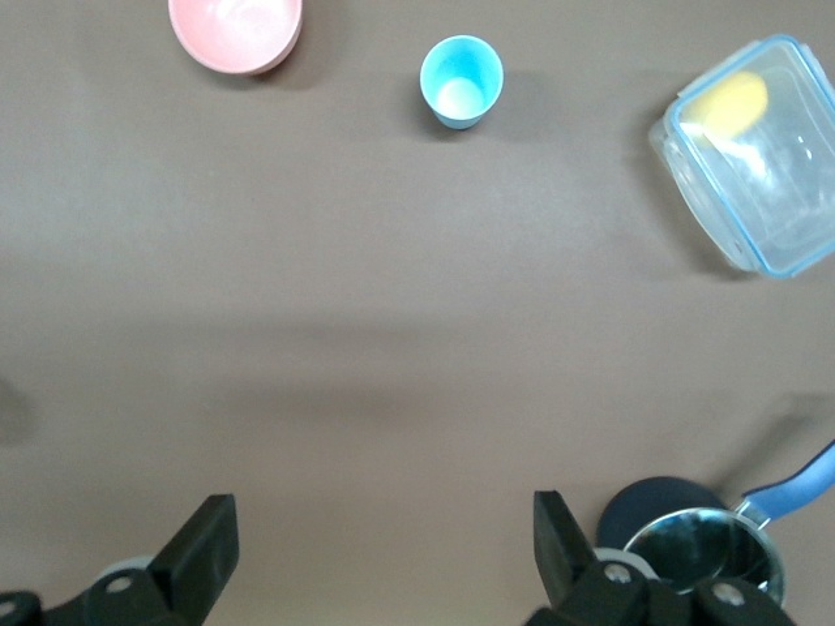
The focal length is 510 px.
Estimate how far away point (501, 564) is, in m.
0.612
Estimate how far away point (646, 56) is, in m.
0.527
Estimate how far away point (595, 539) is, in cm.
60.0
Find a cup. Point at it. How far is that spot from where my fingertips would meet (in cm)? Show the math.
Where the fingertips would meet: at (387, 498), depth ≈ 16.4 cm
Cup: at (462, 74), depth ≈ 53.4 cm
Forward = object depth - fingertip depth = 53.4 - 16.4 = 37.0 cm
Right of the fingertips ≈ 5.5 cm
Down from the fingertips ≈ -31.5 cm
Distance = sqrt(forward^2 + right^2 + down^2) = sqrt(37.0^2 + 5.5^2 + (-31.5)^2) = 48.9 cm
